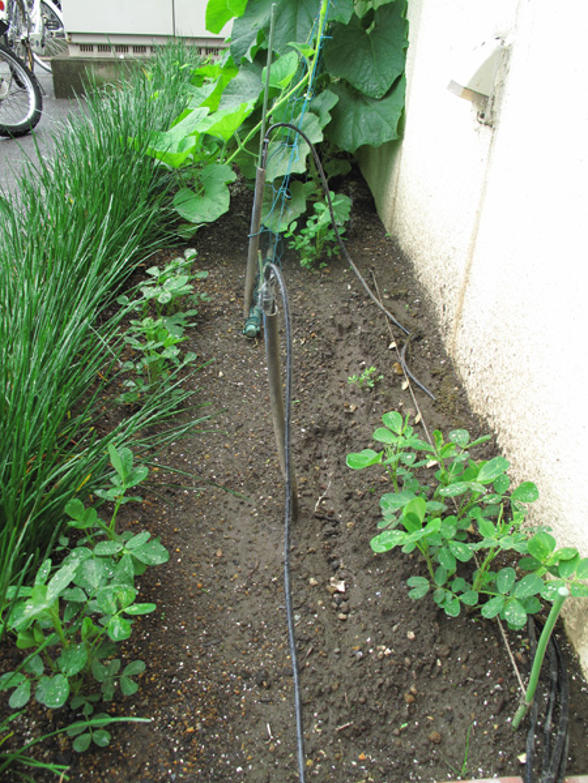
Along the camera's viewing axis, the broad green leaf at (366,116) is 206 centimetres out.
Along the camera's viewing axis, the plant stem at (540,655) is 116 centimetres out.
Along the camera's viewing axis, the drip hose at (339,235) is 204 centimetres out.
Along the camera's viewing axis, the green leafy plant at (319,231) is 201 centimetres out.
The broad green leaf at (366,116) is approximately 19 centimetres in width.
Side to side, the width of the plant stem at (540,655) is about 1 centimetre.
